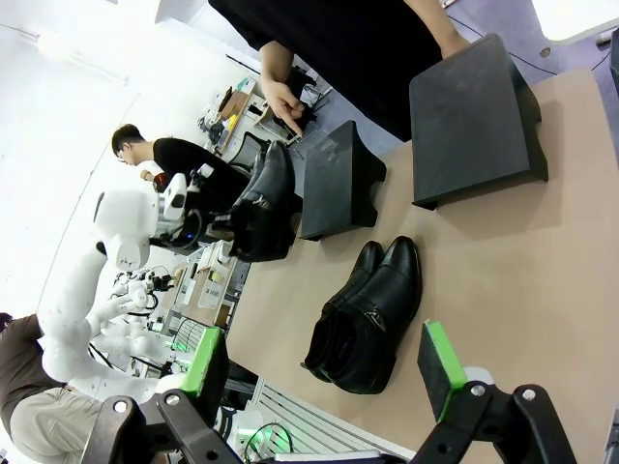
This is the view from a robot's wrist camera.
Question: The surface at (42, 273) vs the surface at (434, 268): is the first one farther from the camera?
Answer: Yes.

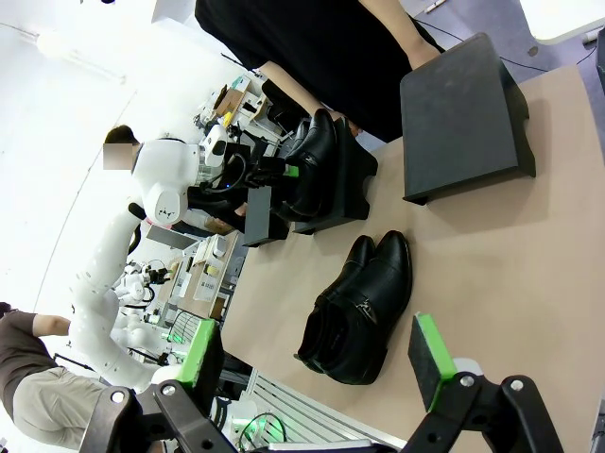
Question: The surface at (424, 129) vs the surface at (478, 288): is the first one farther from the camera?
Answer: Yes.

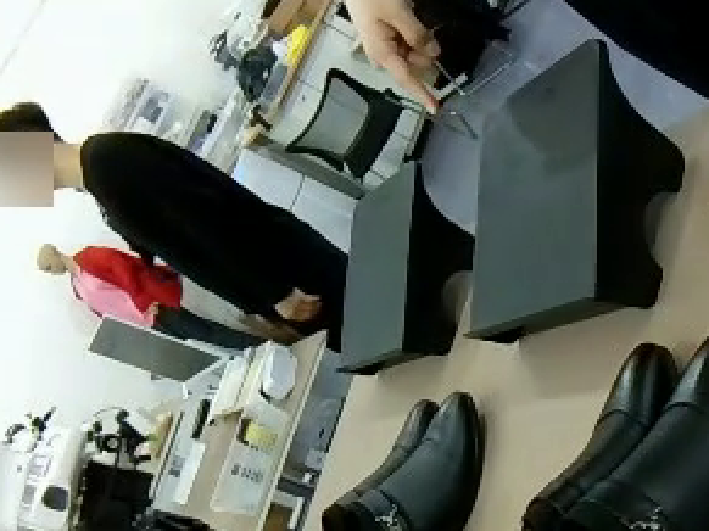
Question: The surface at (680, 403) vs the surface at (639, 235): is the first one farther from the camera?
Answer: No.

